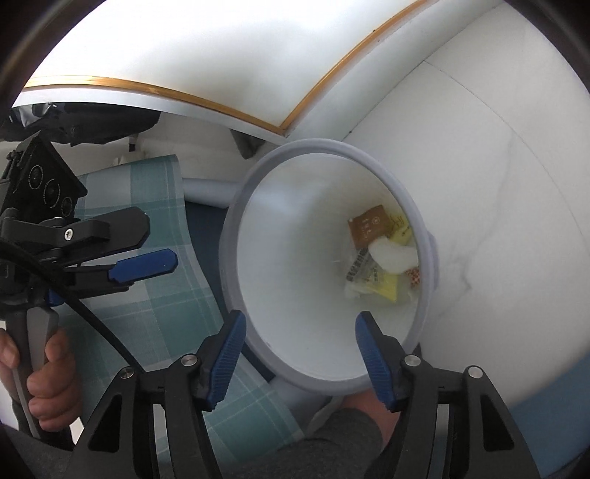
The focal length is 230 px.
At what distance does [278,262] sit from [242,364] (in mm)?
128

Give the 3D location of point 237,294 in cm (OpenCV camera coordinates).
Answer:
(-6.3, 3.8, 22.0)

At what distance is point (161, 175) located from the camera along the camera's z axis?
0.277 meters

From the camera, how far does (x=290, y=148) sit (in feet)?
0.491

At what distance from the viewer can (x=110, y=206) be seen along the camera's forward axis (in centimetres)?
22.0

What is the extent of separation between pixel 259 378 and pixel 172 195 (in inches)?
10.73

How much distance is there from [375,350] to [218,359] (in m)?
0.064

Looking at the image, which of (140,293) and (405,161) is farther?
(405,161)

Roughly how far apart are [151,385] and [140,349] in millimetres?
156

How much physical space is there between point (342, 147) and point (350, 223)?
0.701ft

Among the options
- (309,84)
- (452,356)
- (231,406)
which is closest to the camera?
(231,406)

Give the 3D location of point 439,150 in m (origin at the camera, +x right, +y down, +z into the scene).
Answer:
(0.207, -0.159, 0.268)

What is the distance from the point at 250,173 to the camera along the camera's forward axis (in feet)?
0.571

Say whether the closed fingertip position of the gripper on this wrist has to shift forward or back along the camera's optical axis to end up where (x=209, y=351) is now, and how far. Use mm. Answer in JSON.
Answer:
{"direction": "back", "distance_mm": 46}

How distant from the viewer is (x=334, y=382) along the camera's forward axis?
165 mm

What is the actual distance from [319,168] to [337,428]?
0.273 meters

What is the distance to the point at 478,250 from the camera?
24.9cm

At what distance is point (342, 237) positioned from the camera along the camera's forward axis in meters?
0.342

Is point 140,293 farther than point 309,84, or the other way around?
point 309,84

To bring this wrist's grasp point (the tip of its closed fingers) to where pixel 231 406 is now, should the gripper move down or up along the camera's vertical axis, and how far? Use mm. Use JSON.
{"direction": "down", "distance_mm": 117}

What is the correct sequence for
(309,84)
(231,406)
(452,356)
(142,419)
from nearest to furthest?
(142,419) → (231,406) → (309,84) → (452,356)

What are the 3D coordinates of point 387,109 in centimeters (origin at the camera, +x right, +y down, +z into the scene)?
(14.7, -24.8, 30.6)

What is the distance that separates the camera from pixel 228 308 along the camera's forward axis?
217 mm

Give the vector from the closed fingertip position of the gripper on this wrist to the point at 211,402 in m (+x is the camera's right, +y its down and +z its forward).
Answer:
(-0.032, 0.014, -0.067)

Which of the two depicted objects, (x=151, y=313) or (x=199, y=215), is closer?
(x=151, y=313)

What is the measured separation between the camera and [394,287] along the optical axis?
11.45 inches

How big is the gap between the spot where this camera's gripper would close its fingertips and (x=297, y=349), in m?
0.110
